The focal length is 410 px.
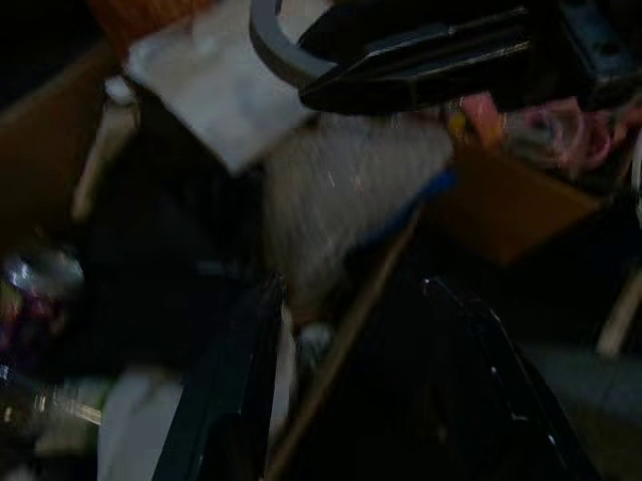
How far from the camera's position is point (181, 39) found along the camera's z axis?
0.834 feet

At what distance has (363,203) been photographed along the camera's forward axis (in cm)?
28.5

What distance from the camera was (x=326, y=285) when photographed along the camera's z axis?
0.30 meters

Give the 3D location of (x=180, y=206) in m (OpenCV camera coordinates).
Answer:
(-0.109, -0.024, 0.312)

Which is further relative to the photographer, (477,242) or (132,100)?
(477,242)

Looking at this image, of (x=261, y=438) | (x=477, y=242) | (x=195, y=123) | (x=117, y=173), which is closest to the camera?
(x=261, y=438)

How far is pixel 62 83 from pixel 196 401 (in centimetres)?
32.5

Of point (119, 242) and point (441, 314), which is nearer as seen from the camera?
point (441, 314)

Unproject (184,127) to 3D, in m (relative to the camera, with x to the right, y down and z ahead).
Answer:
(-0.096, -0.076, 0.280)

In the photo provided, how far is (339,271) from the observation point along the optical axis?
0.30 m

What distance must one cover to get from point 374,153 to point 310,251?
8.0 cm

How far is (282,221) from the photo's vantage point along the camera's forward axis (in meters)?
0.29

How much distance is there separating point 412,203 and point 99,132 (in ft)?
0.74

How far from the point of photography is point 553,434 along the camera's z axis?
0.06m

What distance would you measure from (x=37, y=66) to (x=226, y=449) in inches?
14.45

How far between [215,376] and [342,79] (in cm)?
10.7

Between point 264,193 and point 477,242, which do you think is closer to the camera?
point 264,193

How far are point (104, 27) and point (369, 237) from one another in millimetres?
242

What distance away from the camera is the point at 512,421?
0.07m

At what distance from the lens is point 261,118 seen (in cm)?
26.1

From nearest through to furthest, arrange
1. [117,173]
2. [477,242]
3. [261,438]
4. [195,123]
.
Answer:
[261,438]
[195,123]
[117,173]
[477,242]

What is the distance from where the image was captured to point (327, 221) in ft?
0.93

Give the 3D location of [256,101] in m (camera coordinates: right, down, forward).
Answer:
(-0.043, -0.087, 0.262)
